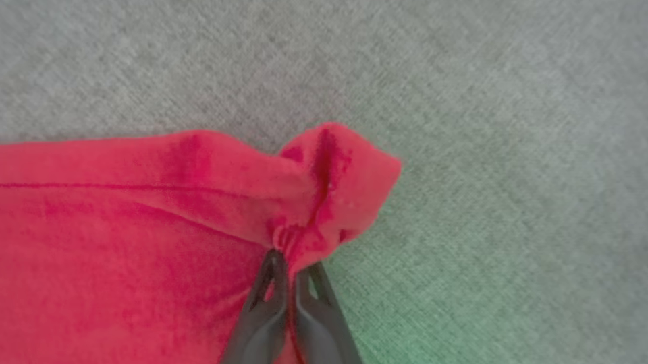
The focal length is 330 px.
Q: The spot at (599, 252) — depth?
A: ~12.2 centimeters
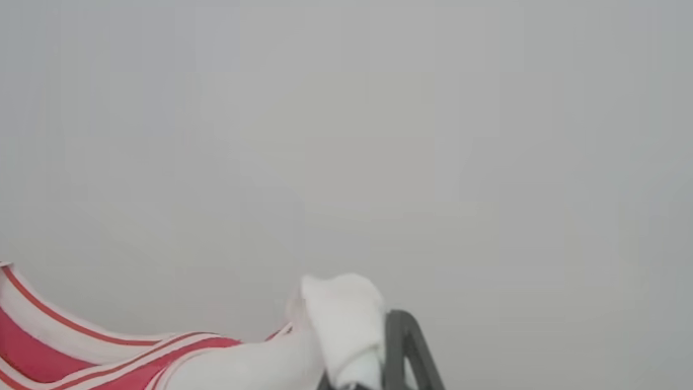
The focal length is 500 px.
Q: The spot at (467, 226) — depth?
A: ~49.5 centimeters
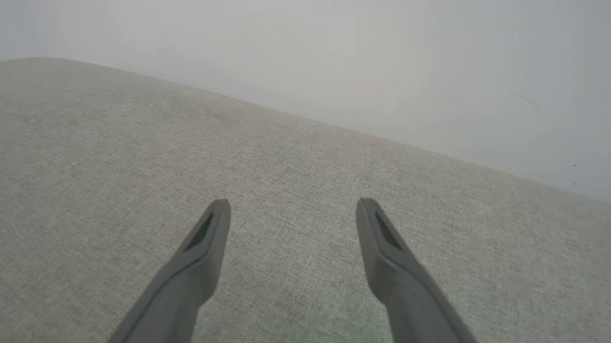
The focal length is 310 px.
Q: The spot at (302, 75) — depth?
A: ~45.2 centimeters
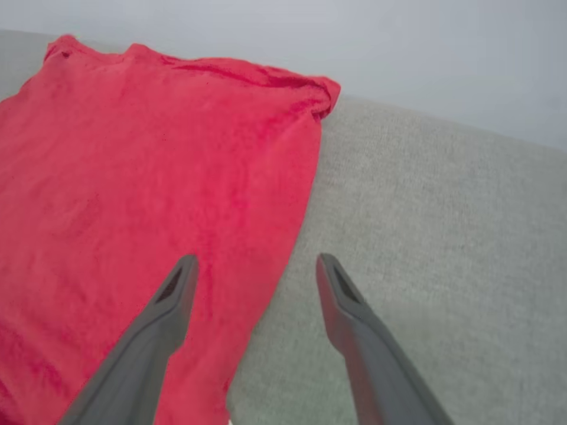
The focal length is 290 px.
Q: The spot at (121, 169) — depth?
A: ~21.7 centimeters
